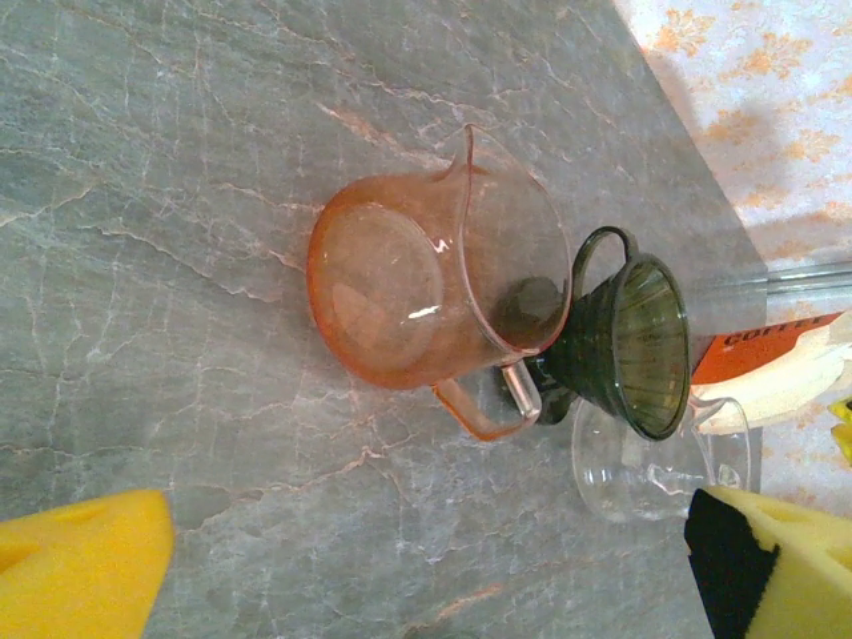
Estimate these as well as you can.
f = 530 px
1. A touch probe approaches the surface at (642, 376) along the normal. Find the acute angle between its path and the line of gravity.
70 deg
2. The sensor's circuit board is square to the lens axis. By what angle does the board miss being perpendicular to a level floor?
46 deg
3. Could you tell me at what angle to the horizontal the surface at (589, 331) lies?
63 deg
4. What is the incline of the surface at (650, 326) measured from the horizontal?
62 deg
